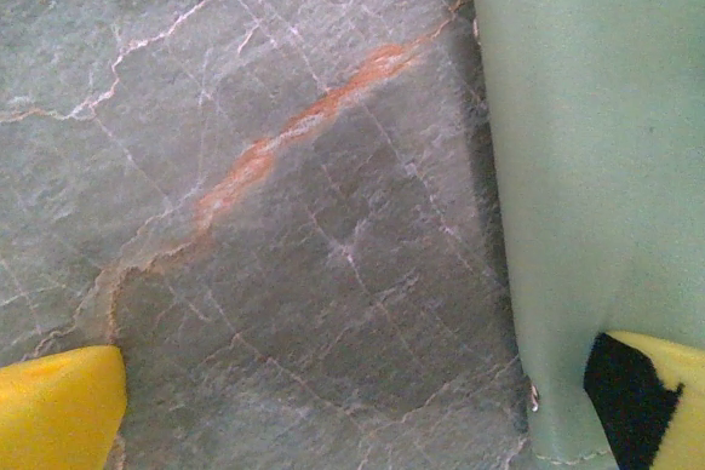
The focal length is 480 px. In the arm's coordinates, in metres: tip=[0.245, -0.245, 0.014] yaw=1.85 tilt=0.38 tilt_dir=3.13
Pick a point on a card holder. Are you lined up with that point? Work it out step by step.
Card holder: pixel (612, 131)
Where the gripper would land: (356, 345)
Gap right in the image ≈ 0.042 m
Gap up in the image ≈ 0.043 m
Image right, in the arm's axes = (cos(yaw), sin(yaw)) = (cos(1.85), sin(1.85)) = (-0.276, 0.961)
Image up, in the arm's axes = (-sin(yaw), cos(yaw)) = (-0.961, -0.276)
Move = gap right × image right + gap up × image up = 0.042 × (-0.276, 0.961) + 0.043 × (-0.961, -0.276) = (-0.053, 0.028) m
Goal = tip + move = (0.245, -0.245) + (-0.053, 0.028) = (0.192, -0.217) m
Length of the move = √((-0.053)² + 0.028²) = 0.060 m
Lined up (within 0.02 m)? 0.060 ≥ 0.02, so no
